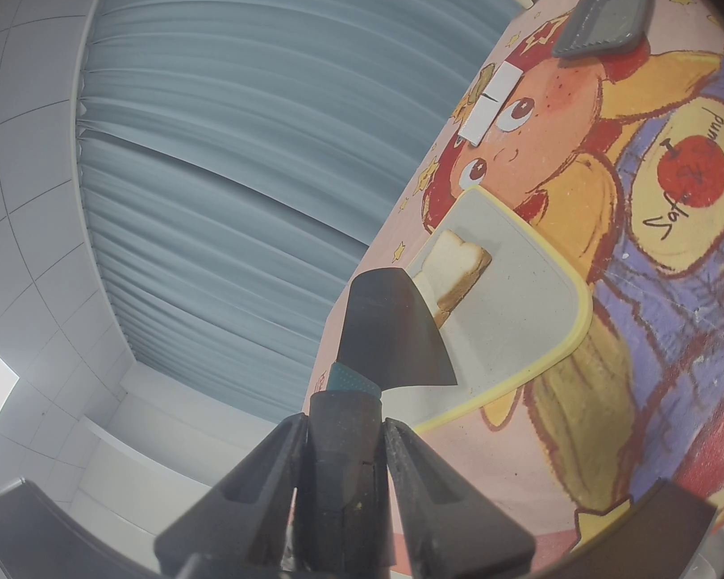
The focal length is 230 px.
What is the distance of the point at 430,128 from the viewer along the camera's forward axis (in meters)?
0.812

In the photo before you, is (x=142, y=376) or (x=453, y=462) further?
(x=142, y=376)

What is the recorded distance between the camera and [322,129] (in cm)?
85.4

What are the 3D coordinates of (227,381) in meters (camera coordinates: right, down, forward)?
(-1.493, 1.024, 2.228)

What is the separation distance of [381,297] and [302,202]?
39.48 inches

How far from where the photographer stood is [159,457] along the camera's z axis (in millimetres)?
1829

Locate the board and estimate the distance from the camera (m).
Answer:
(525,316), 0.107 m

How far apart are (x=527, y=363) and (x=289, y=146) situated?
110.7 centimetres

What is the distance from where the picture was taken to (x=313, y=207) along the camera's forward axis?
103.3 centimetres

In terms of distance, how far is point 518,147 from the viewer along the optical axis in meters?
0.166

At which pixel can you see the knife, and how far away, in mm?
(393, 335), 125 mm

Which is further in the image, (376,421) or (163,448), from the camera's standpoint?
(163,448)

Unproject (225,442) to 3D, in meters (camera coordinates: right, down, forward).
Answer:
(-1.767, 2.002, 2.363)

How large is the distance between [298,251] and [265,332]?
79.7 cm

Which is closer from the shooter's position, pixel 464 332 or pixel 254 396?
pixel 464 332

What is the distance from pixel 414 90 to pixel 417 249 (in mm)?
849

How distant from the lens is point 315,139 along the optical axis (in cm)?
88.3

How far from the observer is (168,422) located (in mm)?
2142

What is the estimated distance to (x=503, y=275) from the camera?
135 mm
